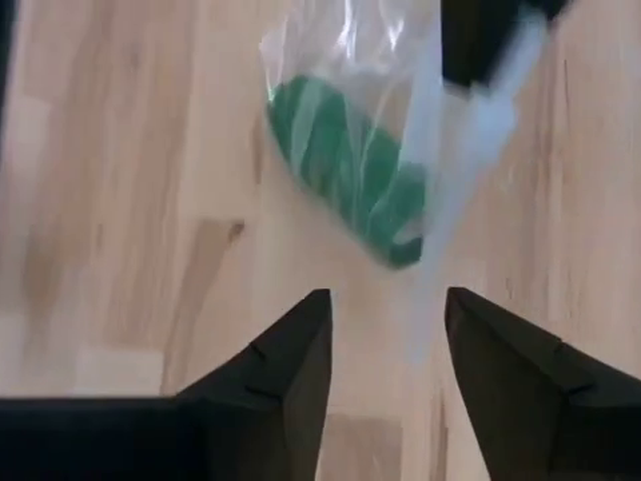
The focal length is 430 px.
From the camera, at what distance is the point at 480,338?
0.082 metres

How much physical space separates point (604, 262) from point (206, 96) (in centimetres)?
24.8

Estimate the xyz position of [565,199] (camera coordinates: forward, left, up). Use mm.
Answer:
(246, -145, 24)

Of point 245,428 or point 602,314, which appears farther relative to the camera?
point 602,314

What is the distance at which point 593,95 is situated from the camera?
0.251 meters

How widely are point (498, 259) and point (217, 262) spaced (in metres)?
0.158

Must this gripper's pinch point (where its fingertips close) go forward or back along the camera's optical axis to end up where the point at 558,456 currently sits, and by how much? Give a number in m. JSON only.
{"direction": "back", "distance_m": 0.051}

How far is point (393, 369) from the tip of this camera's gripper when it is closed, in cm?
14.0

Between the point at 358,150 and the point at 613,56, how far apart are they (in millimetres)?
171

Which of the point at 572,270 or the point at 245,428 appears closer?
the point at 245,428

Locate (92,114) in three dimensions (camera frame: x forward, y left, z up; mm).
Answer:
(242, 124, 69)

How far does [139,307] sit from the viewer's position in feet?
0.771

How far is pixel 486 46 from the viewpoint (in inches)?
3.48

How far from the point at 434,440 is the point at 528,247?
0.395 ft

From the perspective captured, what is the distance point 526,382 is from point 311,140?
197mm

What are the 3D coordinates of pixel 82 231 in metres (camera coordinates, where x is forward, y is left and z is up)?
(0.237, 0.127, 0.005)

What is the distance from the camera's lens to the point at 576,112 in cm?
25.0

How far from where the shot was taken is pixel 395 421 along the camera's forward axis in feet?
0.769

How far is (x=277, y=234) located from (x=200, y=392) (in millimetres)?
182

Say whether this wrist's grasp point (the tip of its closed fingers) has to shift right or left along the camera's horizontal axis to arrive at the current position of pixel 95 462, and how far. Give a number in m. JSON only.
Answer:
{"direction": "left", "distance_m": 0.035}

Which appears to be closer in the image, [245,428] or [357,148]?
[245,428]

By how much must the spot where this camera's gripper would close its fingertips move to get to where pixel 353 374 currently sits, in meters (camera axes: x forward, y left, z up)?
(0.127, -0.002, -0.055)

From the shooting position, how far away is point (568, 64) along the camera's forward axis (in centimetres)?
25.2

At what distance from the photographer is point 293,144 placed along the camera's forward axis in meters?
0.243

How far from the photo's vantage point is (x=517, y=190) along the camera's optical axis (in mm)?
245
